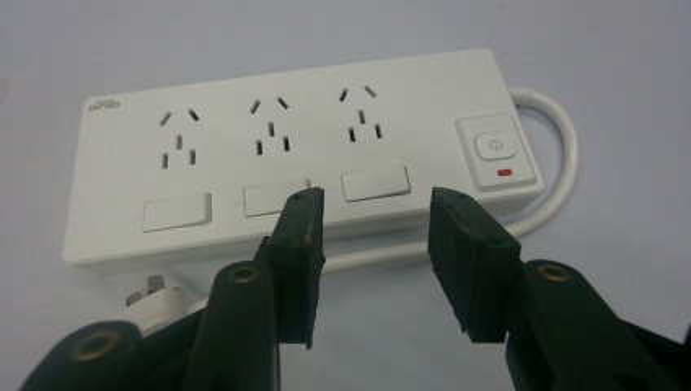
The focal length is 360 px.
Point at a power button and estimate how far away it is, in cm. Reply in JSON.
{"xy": [496, 144], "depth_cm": 16.3}
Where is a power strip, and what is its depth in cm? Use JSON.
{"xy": [375, 131], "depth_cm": 16.9}
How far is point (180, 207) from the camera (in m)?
0.154
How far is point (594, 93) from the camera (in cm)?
20.6
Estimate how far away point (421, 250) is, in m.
0.158
